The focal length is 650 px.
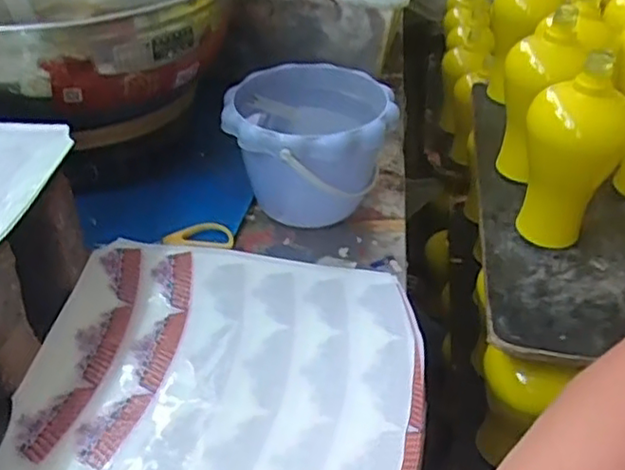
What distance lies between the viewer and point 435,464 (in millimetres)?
1080

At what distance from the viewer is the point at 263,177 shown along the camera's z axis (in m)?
0.591

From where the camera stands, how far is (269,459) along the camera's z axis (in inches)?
16.76

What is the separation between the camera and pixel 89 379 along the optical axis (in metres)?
0.478

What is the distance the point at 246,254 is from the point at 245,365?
0.115m

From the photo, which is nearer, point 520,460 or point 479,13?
point 520,460

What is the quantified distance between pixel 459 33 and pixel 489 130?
75.1 centimetres

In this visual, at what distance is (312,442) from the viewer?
43.4 cm

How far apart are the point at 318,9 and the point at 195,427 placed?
0.498 metres

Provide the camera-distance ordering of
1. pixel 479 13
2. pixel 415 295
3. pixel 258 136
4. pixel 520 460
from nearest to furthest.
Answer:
1. pixel 520 460
2. pixel 258 136
3. pixel 415 295
4. pixel 479 13

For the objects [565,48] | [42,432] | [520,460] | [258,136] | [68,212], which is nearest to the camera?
[520,460]

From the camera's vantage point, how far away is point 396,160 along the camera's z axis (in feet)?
2.370

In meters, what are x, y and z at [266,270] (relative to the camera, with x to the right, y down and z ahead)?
(-0.040, 0.031, 0.571)

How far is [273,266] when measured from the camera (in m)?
0.574

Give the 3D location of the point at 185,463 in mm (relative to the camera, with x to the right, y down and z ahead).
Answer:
(-83, 149, 425)

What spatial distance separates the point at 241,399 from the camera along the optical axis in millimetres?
463

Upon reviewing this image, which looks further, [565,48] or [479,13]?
[479,13]

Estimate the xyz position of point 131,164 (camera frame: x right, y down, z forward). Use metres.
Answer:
(-0.187, -0.073, 0.673)

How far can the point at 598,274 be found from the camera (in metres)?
0.690

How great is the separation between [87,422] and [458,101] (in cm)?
95.9

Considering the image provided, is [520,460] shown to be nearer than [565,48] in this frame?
Yes

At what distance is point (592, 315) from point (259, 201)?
348 mm

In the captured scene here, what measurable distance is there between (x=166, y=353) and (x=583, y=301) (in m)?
0.419
